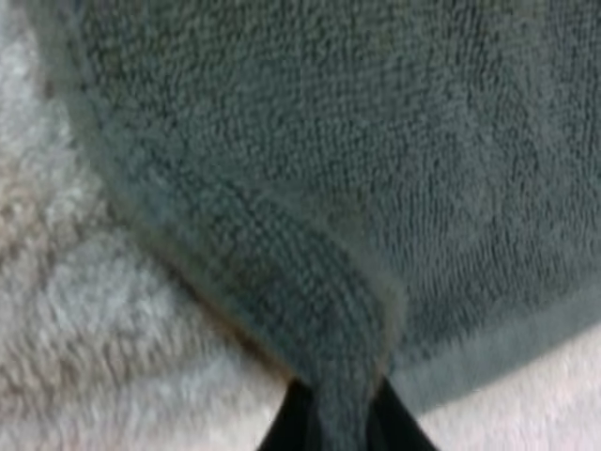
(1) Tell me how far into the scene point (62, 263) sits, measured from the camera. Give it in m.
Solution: 0.088 meters from the camera.
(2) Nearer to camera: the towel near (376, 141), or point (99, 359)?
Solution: Point (99, 359) is closer to the camera.
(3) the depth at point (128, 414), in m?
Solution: It's 0.109 meters away.
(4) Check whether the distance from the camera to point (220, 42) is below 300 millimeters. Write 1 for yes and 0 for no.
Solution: 1
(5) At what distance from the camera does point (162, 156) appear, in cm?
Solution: Point (162, 156) sits about 10.4 centimeters away.
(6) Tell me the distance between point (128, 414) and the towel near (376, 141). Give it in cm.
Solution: It comes to 7.6 centimeters.
